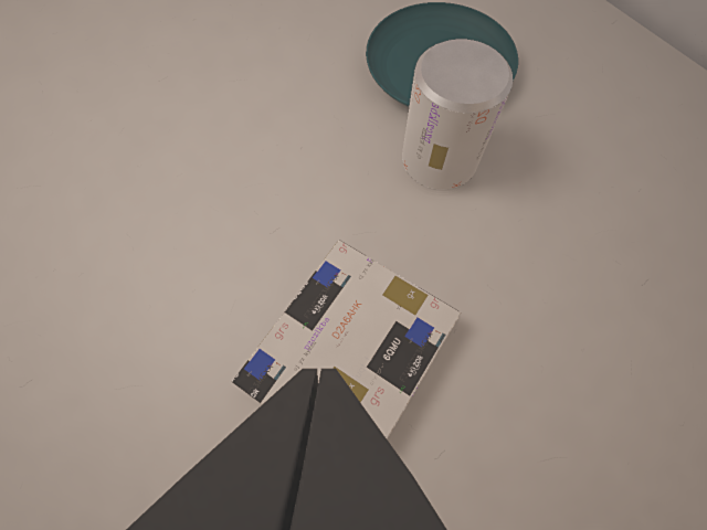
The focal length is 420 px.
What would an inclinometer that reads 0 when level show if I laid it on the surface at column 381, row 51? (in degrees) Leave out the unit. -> 29
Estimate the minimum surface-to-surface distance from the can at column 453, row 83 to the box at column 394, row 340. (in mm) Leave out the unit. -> 100
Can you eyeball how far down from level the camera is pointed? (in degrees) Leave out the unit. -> 67
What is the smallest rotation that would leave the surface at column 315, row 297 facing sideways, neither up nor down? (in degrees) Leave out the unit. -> 90
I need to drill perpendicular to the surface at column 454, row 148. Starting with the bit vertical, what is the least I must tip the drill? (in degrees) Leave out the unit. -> 90
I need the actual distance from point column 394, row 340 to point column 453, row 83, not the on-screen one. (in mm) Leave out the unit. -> 197
